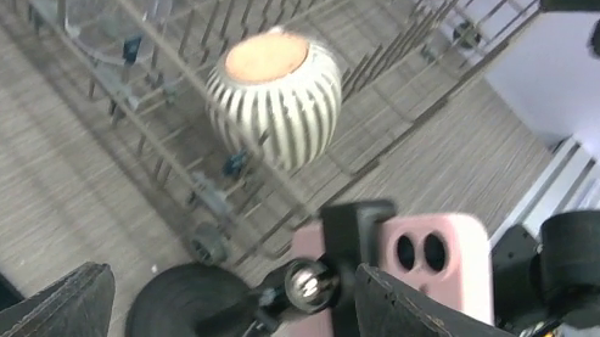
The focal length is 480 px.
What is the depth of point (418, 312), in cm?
10.0
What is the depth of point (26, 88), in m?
0.394
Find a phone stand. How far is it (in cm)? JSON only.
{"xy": [201, 327], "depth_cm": 35.0}
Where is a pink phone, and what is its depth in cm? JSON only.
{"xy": [436, 254], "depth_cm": 19.5}
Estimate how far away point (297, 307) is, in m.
0.212
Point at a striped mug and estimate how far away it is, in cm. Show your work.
Location: (274, 85)
Edges: (210, 77), (338, 116)
Apparent size = √((338 - 210)² + (116 - 77)²) = 134 px
Actual size ≈ 9.4 cm
Distance from the camera = focal length × actual size / apparent size = 480 × 9.4 / 134 = 33.7 cm
